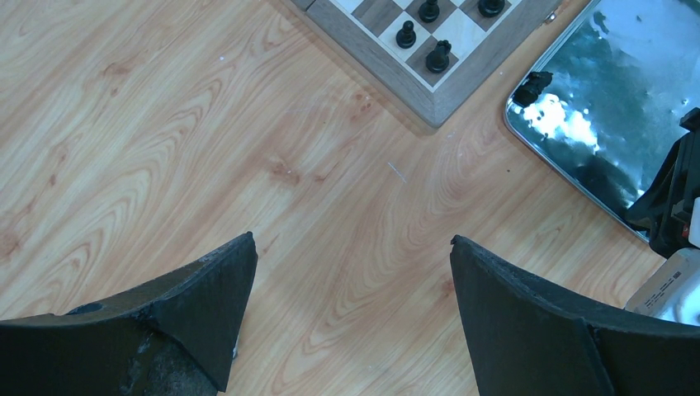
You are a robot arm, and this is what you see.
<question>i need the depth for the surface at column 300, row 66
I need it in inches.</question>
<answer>12.3 in.</answer>
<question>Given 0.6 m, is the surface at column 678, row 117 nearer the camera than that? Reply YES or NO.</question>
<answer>YES.</answer>
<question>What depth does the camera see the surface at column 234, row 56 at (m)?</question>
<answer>0.315 m.</answer>
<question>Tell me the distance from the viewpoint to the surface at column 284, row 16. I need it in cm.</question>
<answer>31.5 cm.</answer>
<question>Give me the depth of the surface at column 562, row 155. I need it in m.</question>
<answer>0.291 m.</answer>
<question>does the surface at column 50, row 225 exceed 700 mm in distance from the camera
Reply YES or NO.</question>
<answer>NO.</answer>
